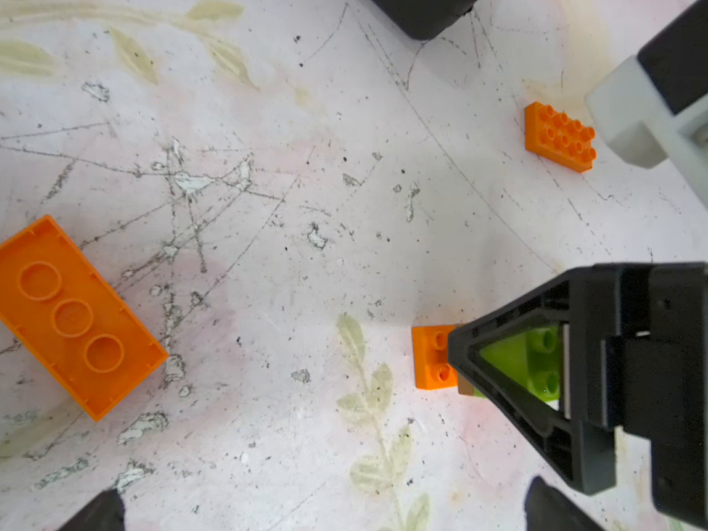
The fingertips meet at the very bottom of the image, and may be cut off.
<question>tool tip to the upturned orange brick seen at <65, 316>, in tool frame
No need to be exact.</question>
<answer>Left: 9 cm / up: 1 cm / forward: 6 cm</answer>
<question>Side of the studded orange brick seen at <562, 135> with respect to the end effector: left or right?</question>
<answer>Right</answer>
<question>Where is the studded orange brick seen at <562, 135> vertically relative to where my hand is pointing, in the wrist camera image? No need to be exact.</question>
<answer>Up: 4 cm</answer>
